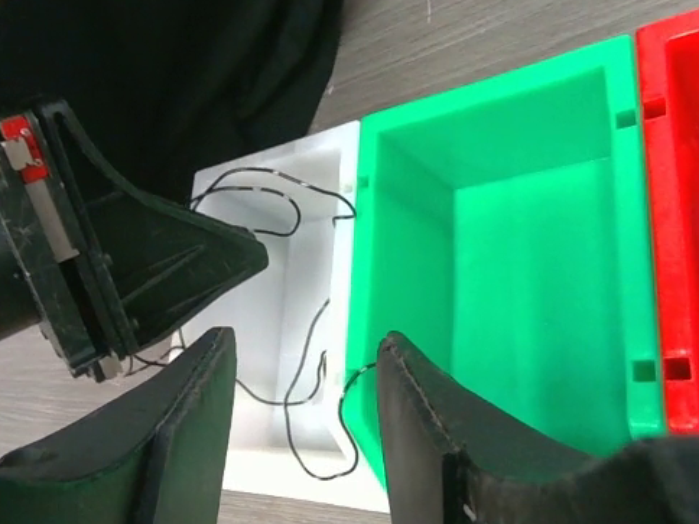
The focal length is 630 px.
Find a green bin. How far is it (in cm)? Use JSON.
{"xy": [503, 257], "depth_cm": 31.6}
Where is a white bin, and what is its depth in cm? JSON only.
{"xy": [269, 308], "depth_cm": 39.5}
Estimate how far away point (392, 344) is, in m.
0.13
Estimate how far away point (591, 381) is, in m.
0.27
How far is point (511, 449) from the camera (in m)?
0.08
